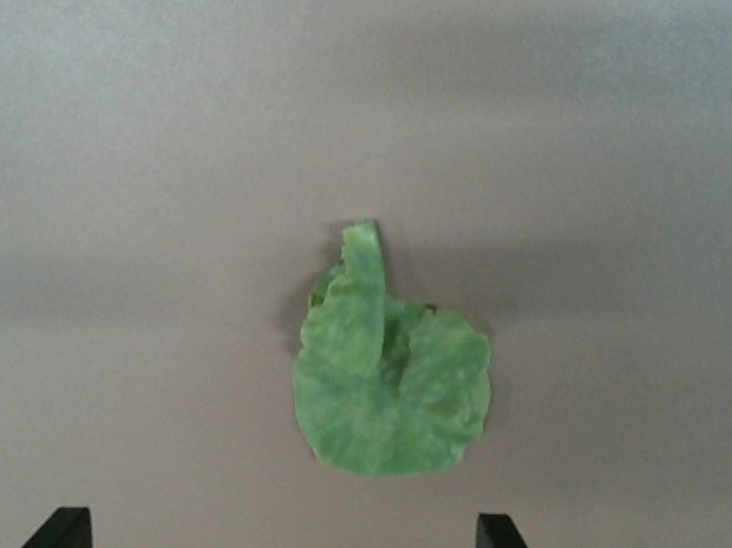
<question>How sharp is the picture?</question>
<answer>It is a little soft and grainy, but the main shapes are still clear.</answer>
<question>the depth at the spot at pixel (283, 100)?</question>
<answer>29.8 cm</answer>
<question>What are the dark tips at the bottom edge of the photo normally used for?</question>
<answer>They look like gripper fingers, which are used to grasp and hold objects.</answer>
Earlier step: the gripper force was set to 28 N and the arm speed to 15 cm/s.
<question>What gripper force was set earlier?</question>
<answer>28 N</answer>
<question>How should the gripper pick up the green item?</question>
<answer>It should close gently on it, since a thin leafy piece could tear or crumple if squeezed hard.</answer>
